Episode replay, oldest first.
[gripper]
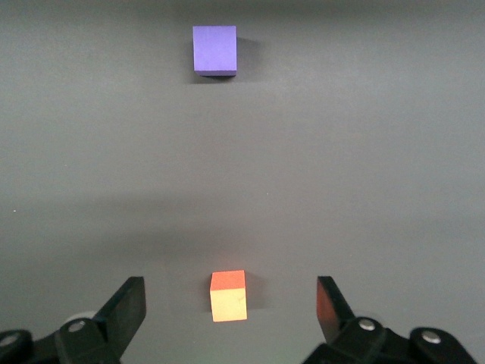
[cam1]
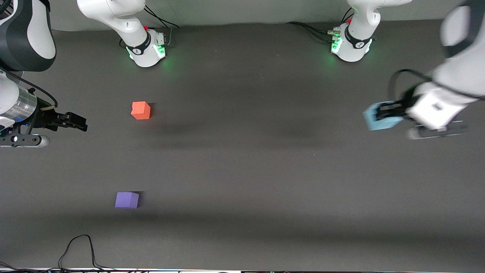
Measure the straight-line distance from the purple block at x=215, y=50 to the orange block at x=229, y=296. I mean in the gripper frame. 39.8 centimetres.
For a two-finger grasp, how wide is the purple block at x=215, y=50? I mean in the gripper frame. 6.2 centimetres.
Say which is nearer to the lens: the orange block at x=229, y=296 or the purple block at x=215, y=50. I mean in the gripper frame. The purple block.
